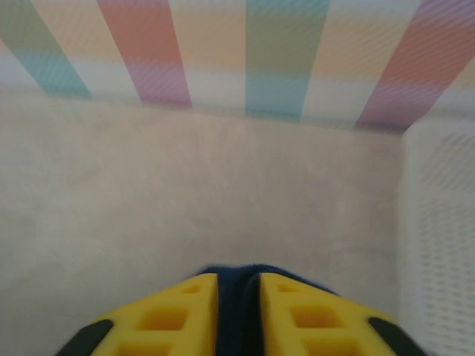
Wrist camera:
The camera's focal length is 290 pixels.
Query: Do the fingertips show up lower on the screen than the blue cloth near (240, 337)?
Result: no
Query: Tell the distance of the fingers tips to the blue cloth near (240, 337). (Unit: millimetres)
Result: 15 millimetres
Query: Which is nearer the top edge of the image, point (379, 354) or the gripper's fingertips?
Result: the gripper's fingertips
